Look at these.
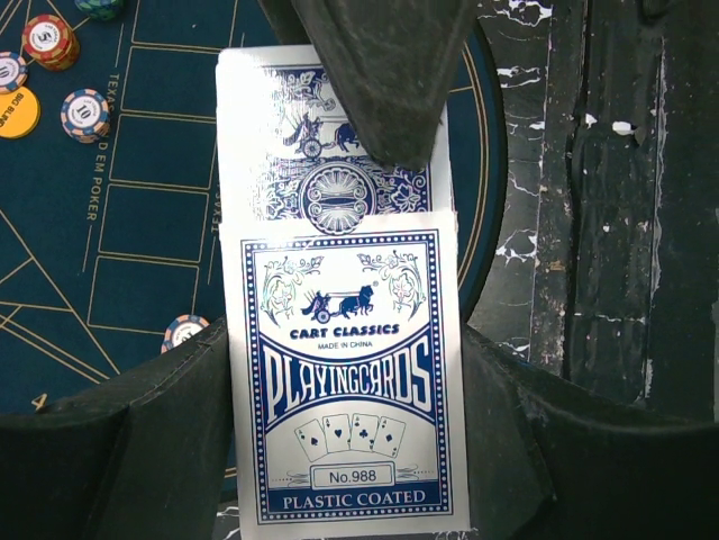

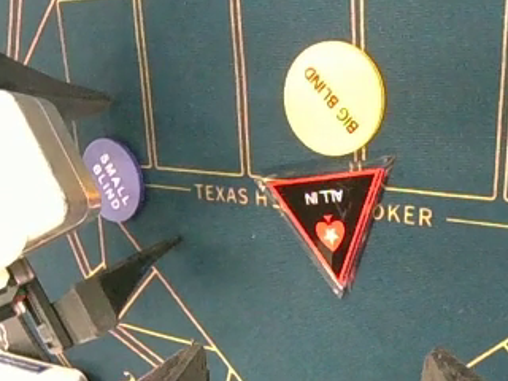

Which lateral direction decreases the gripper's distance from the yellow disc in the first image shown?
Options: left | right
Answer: left
